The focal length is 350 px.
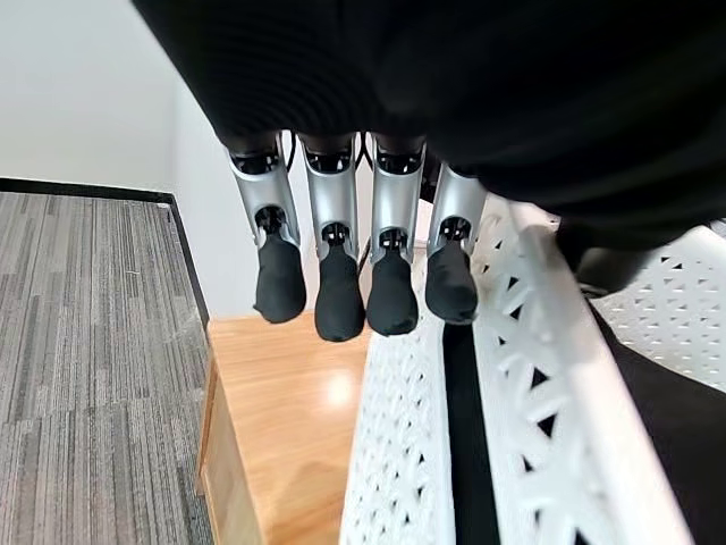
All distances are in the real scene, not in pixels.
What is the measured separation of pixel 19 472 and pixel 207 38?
826mm

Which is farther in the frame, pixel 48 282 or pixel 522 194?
pixel 48 282

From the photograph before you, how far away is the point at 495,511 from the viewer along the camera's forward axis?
0.351 feet

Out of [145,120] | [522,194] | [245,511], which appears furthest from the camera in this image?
[145,120]

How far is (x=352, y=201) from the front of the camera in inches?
4.56

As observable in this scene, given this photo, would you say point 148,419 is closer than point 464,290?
No

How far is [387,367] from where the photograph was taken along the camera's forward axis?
19.2 centimetres

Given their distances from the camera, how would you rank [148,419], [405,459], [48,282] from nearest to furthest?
[405,459], [148,419], [48,282]

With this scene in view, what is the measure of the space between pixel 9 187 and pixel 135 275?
56.1 cm

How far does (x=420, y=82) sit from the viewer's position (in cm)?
6.3

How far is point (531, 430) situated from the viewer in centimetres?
9.4

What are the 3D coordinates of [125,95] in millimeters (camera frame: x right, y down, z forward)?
(-769, -614, 1097)

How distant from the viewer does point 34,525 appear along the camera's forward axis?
526 millimetres

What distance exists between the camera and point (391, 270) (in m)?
0.113

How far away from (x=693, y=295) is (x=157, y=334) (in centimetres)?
99.6

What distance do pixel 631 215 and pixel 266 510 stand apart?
0.344 m

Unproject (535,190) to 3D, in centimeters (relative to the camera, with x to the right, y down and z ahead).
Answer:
(3.2, -2.0, 7.0)

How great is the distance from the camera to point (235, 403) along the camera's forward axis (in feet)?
1.247

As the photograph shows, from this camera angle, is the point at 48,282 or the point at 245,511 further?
the point at 48,282

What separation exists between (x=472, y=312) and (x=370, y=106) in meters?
0.056

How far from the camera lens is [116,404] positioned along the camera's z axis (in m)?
0.715

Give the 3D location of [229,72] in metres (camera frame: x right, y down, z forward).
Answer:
(-0.027, -0.042, 0.067)

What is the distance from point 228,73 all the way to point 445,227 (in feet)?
0.210
